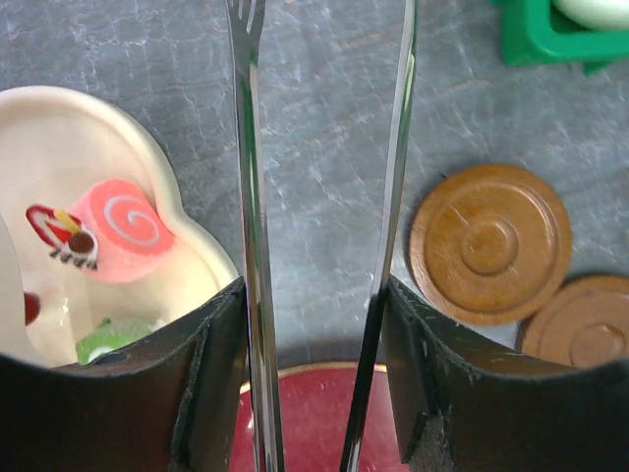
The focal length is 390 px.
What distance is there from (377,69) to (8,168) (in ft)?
0.84

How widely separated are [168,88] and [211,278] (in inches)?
5.18

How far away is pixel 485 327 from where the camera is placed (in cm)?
27.2

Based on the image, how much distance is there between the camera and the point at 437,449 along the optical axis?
0.257ft

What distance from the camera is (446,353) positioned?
0.253 feet

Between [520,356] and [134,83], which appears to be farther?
[134,83]

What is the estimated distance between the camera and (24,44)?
25.5 centimetres

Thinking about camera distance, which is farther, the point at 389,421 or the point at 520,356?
the point at 389,421

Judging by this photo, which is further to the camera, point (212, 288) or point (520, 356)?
point (212, 288)

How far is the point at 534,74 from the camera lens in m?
0.25

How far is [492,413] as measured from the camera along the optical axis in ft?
0.18

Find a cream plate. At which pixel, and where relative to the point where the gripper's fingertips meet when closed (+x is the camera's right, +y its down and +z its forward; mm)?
(200, 240), offset (-76, -17, 103)

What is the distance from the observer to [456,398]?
0.221 feet

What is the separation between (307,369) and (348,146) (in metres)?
0.15

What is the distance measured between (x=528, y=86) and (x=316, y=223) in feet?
0.56

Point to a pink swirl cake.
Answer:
(123, 227)

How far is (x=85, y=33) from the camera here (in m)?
0.25

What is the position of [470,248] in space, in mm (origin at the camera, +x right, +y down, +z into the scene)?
(101, 8, 260)

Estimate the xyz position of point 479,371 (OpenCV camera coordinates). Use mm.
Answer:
(26, 22, 62)
